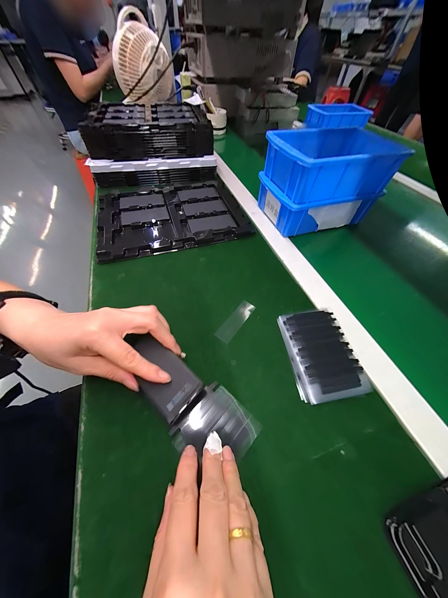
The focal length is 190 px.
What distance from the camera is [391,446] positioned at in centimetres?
18.4

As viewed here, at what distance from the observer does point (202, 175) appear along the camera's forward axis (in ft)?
1.610

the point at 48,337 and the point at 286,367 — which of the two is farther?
the point at 286,367

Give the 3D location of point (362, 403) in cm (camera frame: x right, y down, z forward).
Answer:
(14.6, 10.9, 20.4)

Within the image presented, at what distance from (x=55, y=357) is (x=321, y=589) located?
0.272 metres

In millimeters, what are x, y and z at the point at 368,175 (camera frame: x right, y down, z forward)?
(233, -199, 313)

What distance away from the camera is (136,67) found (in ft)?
2.369

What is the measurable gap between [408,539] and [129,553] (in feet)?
0.674

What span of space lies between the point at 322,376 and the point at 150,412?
0.599 ft

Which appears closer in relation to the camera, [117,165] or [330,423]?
[330,423]

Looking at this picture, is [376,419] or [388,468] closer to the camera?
[388,468]

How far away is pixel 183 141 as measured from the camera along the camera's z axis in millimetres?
449

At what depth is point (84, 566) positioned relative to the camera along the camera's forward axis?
139 mm

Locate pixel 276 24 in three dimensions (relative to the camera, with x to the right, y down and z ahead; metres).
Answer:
(0.194, -1.011, 0.717)

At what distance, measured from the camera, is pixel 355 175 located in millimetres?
305

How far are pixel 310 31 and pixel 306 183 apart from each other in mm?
1767

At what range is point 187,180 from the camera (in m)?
0.490

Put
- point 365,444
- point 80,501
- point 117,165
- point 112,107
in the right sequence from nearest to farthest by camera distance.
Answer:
point 80,501 < point 365,444 < point 117,165 < point 112,107

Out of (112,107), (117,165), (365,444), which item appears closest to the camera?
(365,444)

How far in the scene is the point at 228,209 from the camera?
413 mm

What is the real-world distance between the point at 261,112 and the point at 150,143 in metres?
0.467

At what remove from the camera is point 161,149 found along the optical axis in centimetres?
45.2
